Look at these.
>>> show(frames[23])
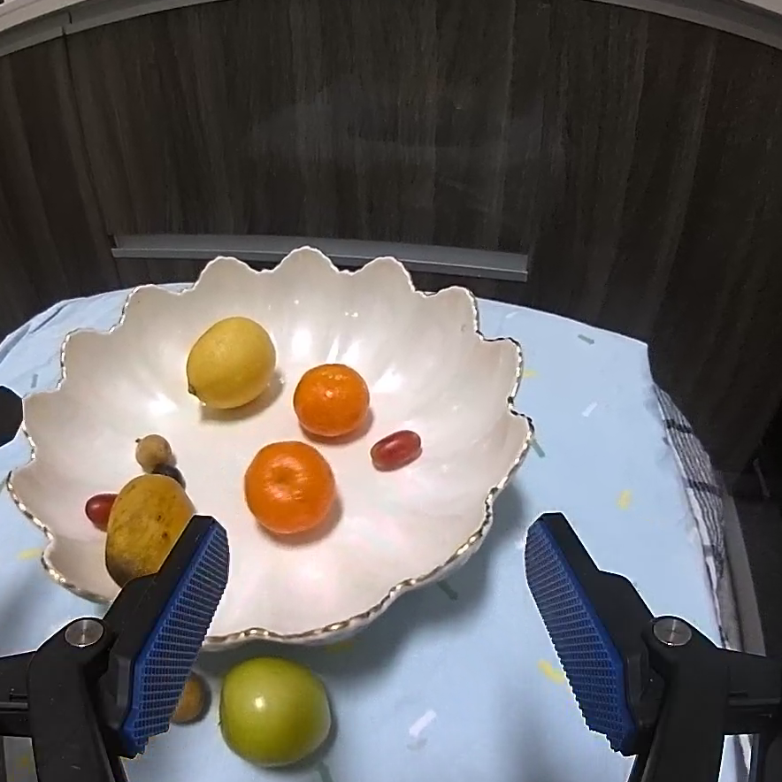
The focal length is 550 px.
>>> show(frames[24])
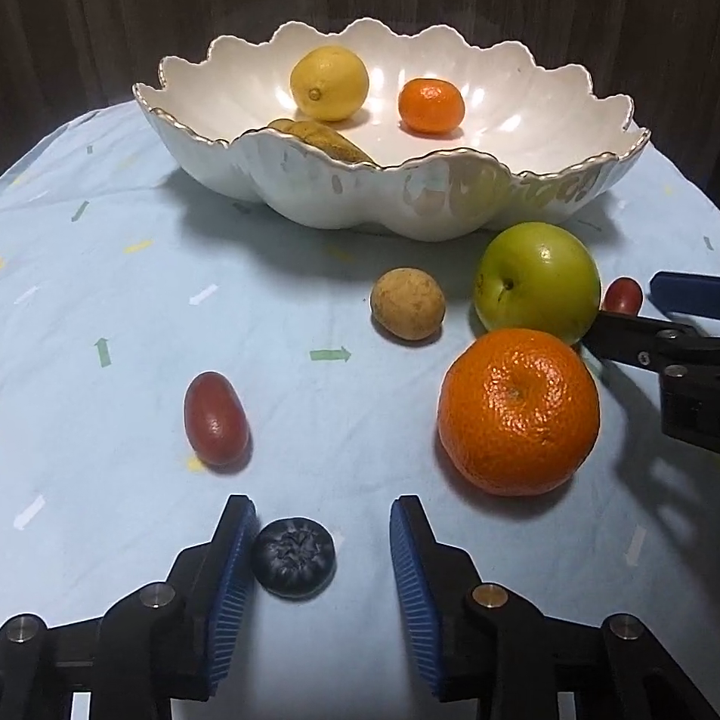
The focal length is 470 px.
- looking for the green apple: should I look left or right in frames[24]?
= right
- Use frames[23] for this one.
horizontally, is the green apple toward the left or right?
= left
